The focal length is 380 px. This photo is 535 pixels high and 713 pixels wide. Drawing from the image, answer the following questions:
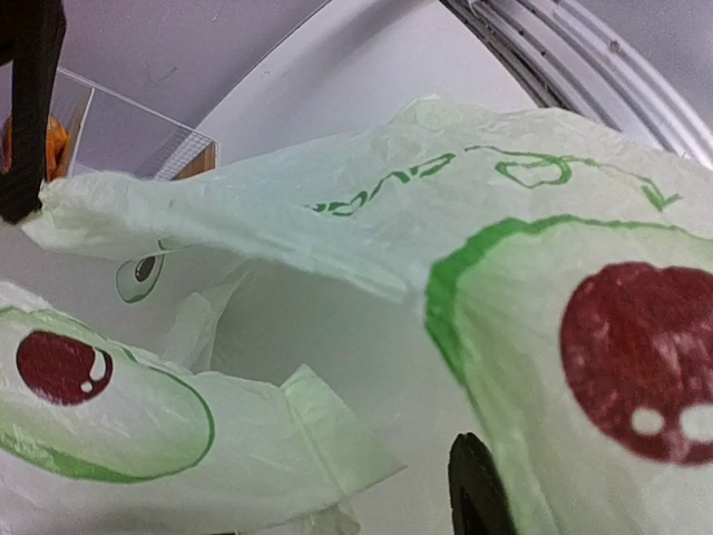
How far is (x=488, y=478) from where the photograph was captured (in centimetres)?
6.9

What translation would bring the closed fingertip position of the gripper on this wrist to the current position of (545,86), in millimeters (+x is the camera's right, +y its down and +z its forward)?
(188, -218, 206)

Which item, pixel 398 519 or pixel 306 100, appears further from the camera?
pixel 306 100

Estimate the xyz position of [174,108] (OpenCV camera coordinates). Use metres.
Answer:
(-0.353, -0.314, 0.684)

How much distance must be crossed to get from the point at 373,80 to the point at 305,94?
0.389 feet

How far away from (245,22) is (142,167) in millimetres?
416

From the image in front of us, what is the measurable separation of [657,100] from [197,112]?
77.0 cm

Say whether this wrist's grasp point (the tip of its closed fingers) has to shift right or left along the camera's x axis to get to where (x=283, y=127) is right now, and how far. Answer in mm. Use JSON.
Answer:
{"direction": "left", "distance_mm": 90}

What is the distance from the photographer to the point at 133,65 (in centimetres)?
56.3

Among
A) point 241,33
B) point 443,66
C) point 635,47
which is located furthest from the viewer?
point 241,33

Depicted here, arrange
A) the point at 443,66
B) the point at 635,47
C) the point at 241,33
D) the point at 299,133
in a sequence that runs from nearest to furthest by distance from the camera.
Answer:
the point at 635,47
the point at 443,66
the point at 299,133
the point at 241,33

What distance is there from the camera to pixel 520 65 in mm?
318

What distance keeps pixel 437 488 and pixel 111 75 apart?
0.803 m

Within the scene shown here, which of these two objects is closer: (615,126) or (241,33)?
(615,126)

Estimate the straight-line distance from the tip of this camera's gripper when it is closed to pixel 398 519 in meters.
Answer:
0.281

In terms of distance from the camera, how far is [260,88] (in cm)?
59.0

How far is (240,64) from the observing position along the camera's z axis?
0.644 meters

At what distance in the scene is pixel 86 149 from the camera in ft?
2.192

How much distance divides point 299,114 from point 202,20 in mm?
287

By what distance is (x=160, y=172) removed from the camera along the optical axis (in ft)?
2.465

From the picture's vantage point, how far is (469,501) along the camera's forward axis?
70 millimetres

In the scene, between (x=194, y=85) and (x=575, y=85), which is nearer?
(x=575, y=85)

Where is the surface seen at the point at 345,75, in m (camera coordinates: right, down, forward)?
(0.000, -0.249, 0.467)

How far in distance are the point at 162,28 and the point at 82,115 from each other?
0.764ft

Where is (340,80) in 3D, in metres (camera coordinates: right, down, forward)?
(-0.008, -0.241, 0.469)

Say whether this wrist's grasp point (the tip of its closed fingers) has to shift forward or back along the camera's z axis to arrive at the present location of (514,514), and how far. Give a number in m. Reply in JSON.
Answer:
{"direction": "back", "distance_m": 0.037}

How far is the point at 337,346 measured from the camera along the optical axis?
0.269 meters
